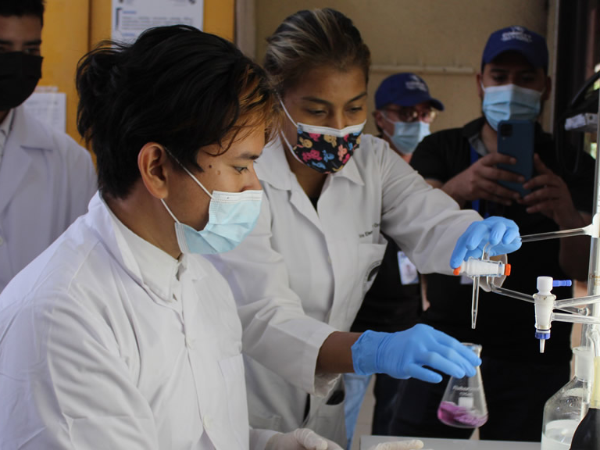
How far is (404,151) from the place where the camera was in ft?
9.88

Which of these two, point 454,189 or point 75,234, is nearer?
point 75,234

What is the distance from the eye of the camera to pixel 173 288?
119 cm

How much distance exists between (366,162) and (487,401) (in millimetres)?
797

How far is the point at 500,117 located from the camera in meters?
2.03

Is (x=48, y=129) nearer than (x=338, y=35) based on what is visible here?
No

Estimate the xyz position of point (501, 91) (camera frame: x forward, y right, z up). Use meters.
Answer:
(2.02, 0.64, 0.42)

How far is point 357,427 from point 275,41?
261 centimetres

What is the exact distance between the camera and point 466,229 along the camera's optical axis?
138cm

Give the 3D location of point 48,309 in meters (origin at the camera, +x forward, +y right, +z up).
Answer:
(0.98, -0.37, -0.12)

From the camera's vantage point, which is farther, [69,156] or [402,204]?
[69,156]

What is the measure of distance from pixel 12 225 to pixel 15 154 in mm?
215

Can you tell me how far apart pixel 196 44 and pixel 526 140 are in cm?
115

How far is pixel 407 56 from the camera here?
12.0 feet

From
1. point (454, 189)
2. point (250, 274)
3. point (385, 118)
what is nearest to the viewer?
point (250, 274)

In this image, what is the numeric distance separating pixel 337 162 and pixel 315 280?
296 mm

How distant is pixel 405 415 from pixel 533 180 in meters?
0.79

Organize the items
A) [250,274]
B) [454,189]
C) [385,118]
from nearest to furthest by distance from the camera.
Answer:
1. [250,274]
2. [454,189]
3. [385,118]

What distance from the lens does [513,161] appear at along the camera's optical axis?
1.88m

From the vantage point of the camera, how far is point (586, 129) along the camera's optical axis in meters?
1.80

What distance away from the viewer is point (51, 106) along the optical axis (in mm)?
2730

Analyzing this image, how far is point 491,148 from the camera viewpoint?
83.1 inches

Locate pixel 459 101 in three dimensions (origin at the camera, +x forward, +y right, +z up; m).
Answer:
(3.66, 0.91, 0.71)
